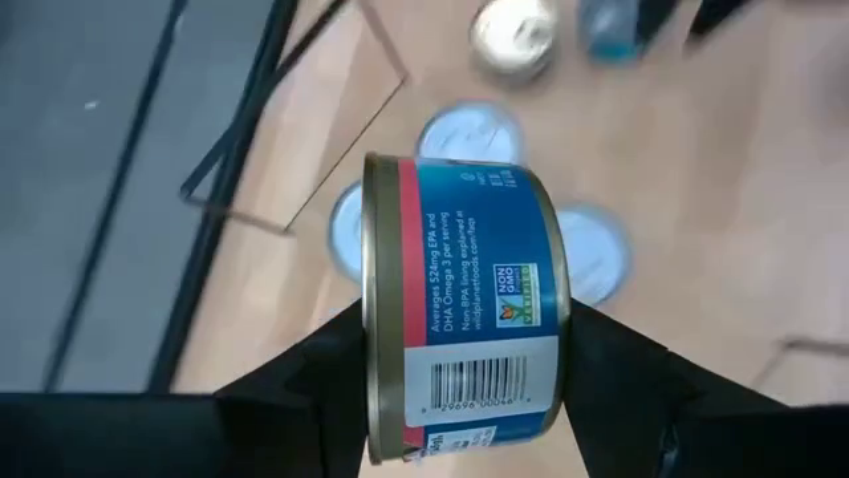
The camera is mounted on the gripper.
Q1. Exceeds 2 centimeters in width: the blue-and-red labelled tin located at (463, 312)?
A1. yes

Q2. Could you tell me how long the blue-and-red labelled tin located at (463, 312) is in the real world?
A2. 6.5 centimeters

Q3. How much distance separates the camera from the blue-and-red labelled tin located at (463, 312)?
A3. 8.5 centimeters

